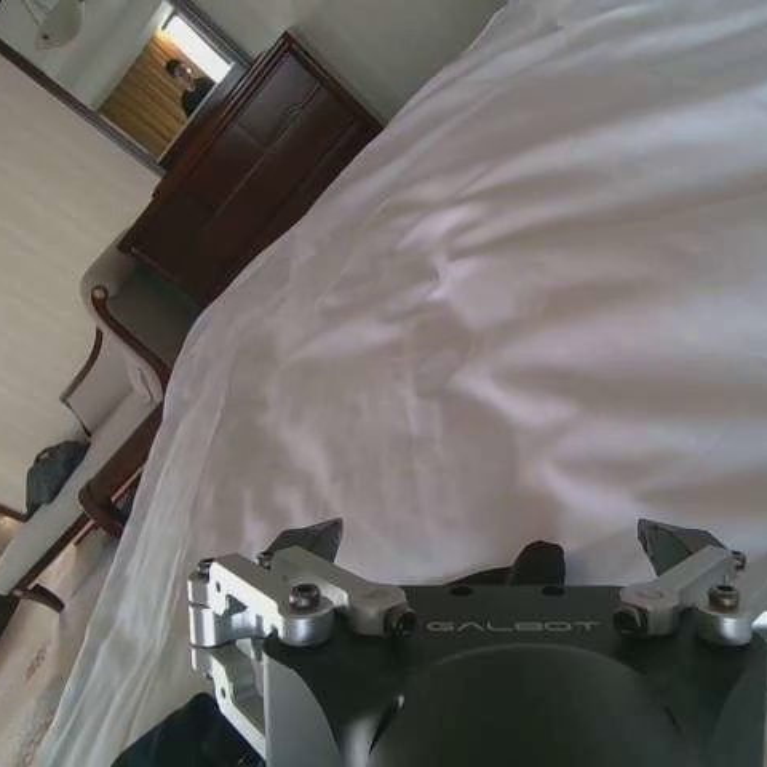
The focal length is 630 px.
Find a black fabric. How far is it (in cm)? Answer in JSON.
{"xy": [55, 464], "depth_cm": 320.8}
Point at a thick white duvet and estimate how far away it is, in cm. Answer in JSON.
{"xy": [647, 267], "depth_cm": 37.1}
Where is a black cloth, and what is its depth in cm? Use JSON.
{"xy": [192, 99], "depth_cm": 283.8}
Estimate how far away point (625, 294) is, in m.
0.37
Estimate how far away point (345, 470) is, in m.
0.51
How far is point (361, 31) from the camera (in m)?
2.85
